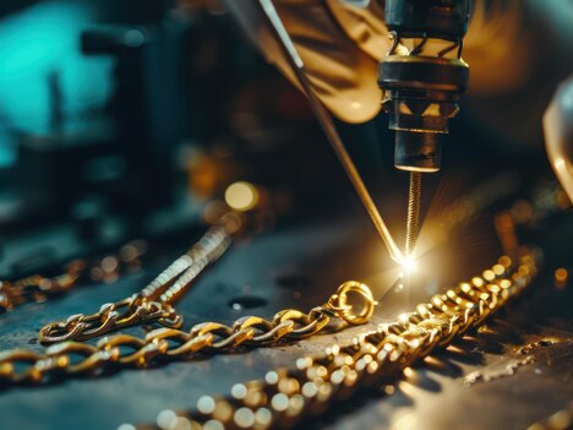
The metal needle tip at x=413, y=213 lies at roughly eight inches from the camera.
